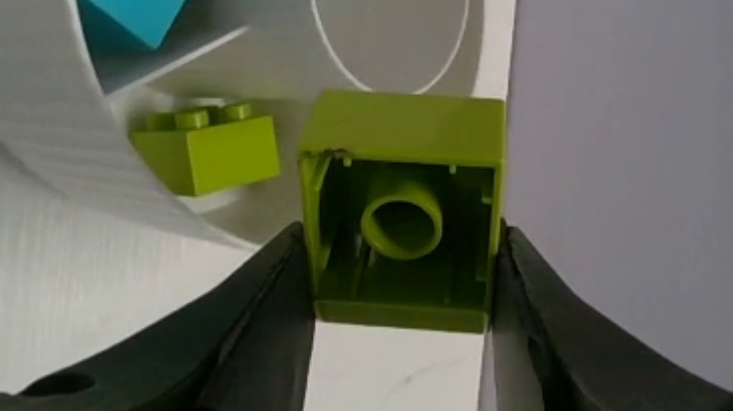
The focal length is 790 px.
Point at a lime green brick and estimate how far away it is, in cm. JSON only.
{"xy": [398, 171], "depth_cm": 13.7}
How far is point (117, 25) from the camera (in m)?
0.170
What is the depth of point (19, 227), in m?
0.244
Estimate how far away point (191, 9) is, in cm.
19.7
